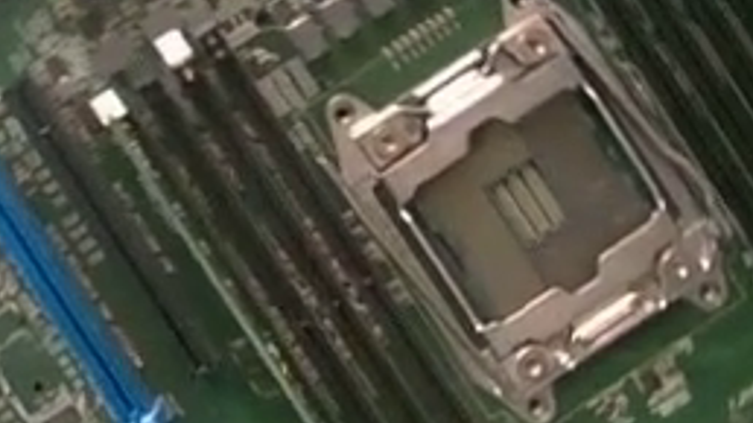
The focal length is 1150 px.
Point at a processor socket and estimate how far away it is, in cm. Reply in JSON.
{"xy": [520, 176], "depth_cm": 30.9}
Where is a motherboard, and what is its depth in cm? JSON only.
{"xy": [412, 138], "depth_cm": 30.5}
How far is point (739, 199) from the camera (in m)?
0.31
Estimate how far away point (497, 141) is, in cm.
30.7
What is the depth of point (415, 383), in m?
0.30
